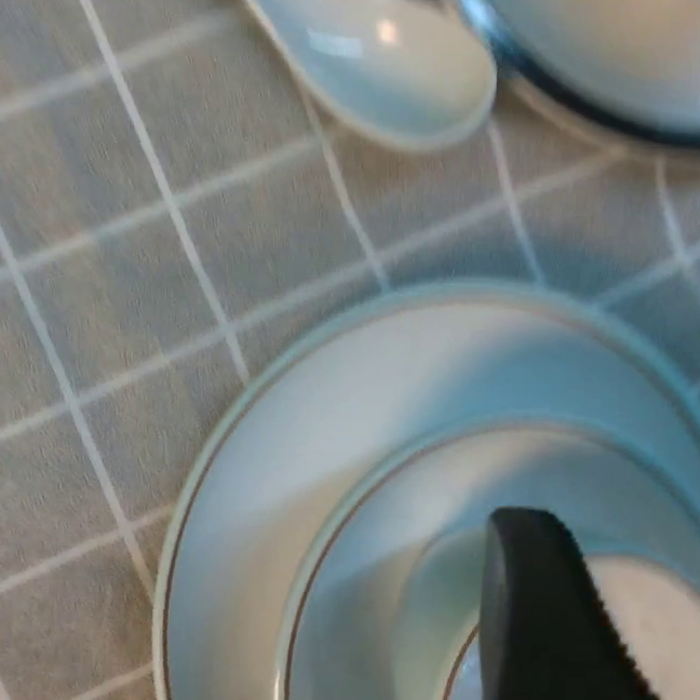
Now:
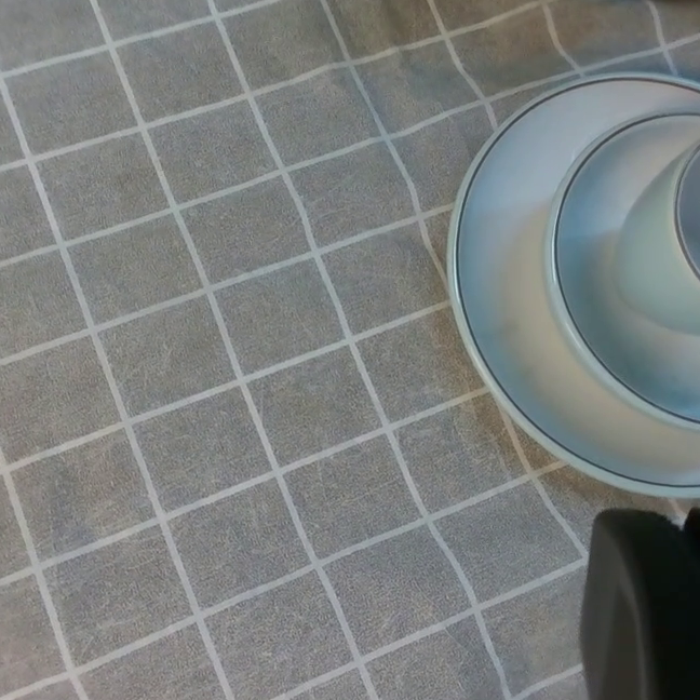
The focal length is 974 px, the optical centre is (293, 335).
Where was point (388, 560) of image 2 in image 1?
out of view
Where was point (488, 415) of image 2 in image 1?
out of view
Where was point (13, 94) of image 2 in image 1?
out of view
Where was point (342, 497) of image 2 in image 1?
out of view
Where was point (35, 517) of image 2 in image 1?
out of view
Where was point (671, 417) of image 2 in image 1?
out of view
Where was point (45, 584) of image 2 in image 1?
out of view
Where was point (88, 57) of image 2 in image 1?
out of view
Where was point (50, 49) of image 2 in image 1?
out of view
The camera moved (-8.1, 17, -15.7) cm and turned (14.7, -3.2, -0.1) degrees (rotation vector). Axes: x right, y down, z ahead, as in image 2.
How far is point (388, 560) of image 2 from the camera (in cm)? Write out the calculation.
Same point in image 1: out of view, so can't triangulate
Depth ≈ 37.8 cm
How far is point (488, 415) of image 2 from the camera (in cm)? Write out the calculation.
Same point in image 1: out of view, so can't triangulate
Depth ≈ 39.8 cm
